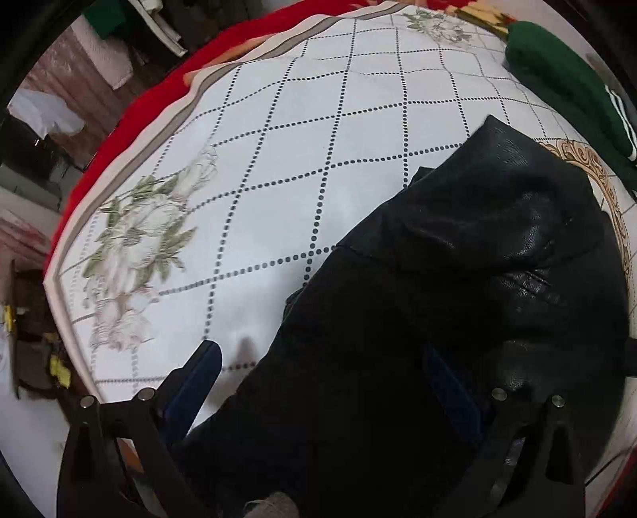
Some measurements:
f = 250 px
**What is the true 3D distance from the spot at (299, 250) to the spot at (138, 150)? Measure in cm. No need to be exact. Leave out the unit.**
20

**Give an estimate of the distance between the spot at (119, 168) and the spot at (351, 355). Measure in cm. No need to be exact. Leave out the unit.**
26

**how far between the spot at (235, 344) and the spot at (333, 235)
Measure in cm. No need to be exact. Leave out the unit.**
8

**Estimate the distance from the camera to the spot at (299, 250). Measure in cm. No need to be exact. Leave out the unit.**
14

**How far into the scene is the spot at (235, 344), counting from the camera? Measure in cm. No need to be exact. Leave out the unit.**
13

**Now determine: the spot at (119, 168) or the spot at (333, 235), which is farther from the camera?**
spot at (119, 168)

**The spot at (351, 355) or the spot at (120, 232): which one is nearer the camera?**
spot at (351, 355)

**40 centimeters: is the spot at (138, 150) farther than that from the camera? (yes/no)**
no

